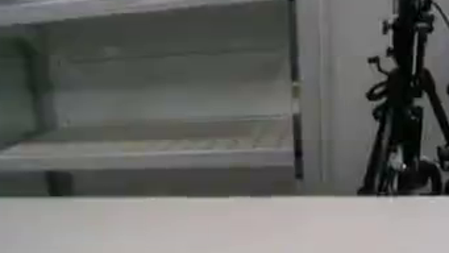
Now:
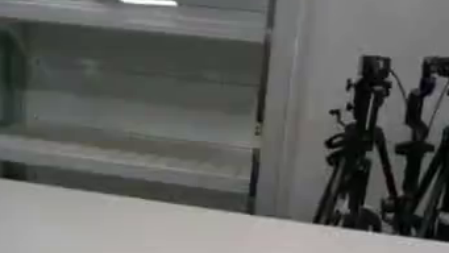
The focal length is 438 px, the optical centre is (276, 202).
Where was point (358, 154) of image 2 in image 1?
[407, 103]
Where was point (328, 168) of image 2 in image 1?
[374, 122]
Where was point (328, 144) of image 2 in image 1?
[369, 96]
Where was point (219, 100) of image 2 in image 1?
[247, 69]
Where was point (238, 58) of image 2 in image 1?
[260, 20]
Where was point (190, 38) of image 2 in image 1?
[206, 9]
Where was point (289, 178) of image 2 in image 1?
[332, 139]
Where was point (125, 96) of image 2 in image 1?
[151, 83]
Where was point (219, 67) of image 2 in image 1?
[241, 34]
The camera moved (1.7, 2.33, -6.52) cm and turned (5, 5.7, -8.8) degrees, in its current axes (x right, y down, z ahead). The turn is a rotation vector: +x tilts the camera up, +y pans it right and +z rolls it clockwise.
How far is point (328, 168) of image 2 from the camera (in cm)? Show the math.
Match in image 1: (374, 122)
Lens distortion: small
With the camera's turn undone = (374, 122) rotated by (-5, -5.7, 8.8) degrees = (336, 174)
Shift in x = 336 − 328 = 8 px, too small to triangulate
Depth ≈ 156.3 cm
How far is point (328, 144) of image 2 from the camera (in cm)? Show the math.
Match in image 1: (369, 96)
Lens distortion: small
With the camera's turn undone = (369, 96) rotated by (-5, -5.7, 8.8) degrees = (335, 149)
Shift in x = 335 − 328 = 7 px, too small to triangulate
Depth ≈ 131.5 cm
